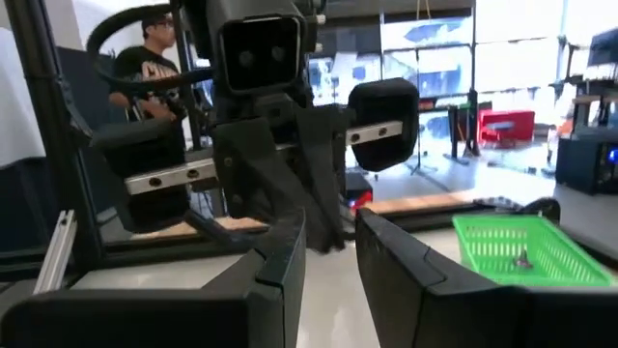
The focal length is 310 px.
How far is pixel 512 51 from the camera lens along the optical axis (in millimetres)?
3981

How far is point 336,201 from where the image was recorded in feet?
0.450

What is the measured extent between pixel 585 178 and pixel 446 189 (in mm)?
1137

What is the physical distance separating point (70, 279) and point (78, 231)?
0.235 ft

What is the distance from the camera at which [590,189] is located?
2.689 metres

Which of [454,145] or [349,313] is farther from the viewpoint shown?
[454,145]

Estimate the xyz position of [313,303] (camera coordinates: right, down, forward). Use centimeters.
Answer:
(0.7, 15.7, 37.5)

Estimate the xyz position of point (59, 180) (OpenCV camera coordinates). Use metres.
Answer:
(-0.370, 0.013, 0.464)

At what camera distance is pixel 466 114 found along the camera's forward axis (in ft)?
13.215

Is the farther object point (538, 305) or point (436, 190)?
point (436, 190)

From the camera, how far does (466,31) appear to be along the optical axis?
3.942 m

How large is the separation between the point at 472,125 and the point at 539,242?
13.567 feet

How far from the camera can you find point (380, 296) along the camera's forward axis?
8.2cm

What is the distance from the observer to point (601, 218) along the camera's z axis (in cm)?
225.7

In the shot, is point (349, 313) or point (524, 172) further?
point (524, 172)

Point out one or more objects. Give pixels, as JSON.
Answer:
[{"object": "person", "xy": [146, 58]}]

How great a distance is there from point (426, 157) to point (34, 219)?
4461 millimetres

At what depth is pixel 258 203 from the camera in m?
0.170
